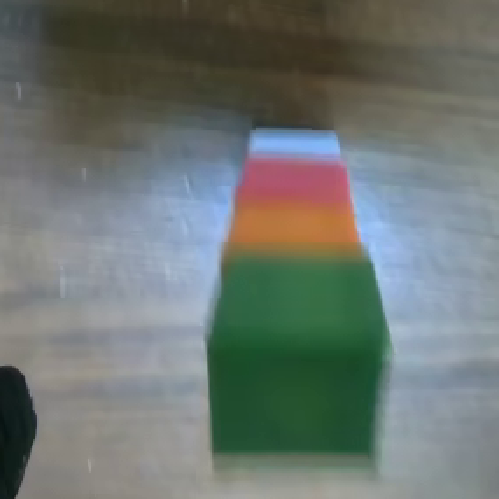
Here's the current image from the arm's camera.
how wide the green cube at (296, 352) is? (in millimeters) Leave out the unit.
25

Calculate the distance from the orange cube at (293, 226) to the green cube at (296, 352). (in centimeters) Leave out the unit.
3.3

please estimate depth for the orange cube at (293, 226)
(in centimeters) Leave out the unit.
10.8

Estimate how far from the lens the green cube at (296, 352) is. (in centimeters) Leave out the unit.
8.1

